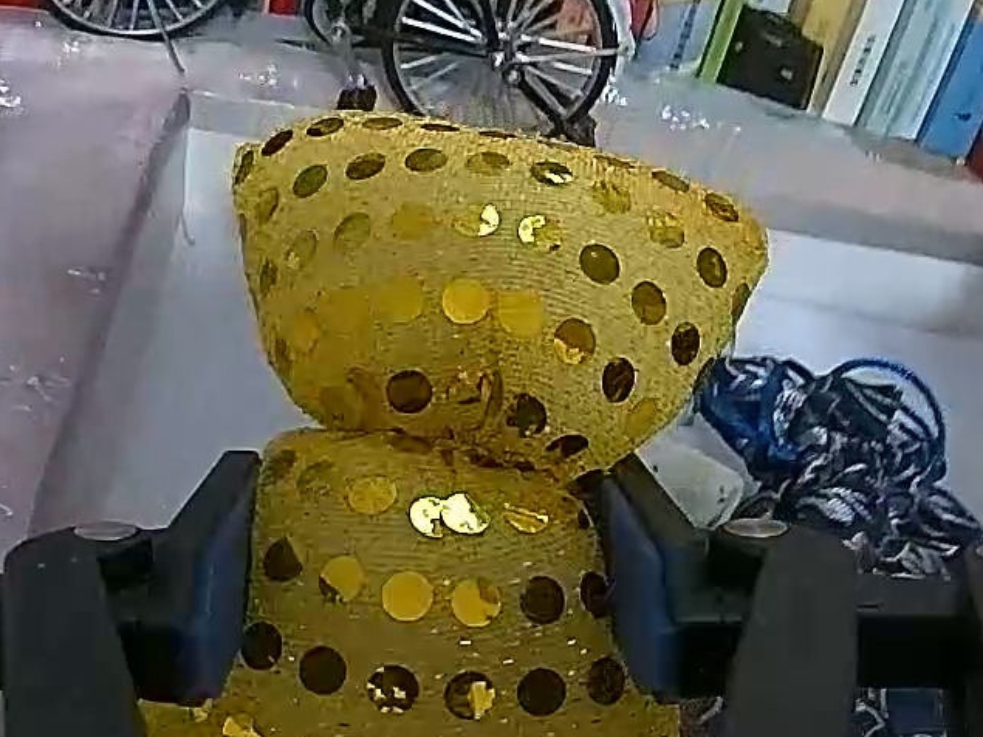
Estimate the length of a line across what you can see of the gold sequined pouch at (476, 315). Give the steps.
True size ≈ 4.3 cm
Edge pixels: (446, 447), (519, 135)
Size in pixels = √((519 - 446)² + (447 - 135)²) = 320 px
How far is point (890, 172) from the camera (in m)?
0.406
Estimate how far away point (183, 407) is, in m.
0.228
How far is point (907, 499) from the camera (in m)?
0.202
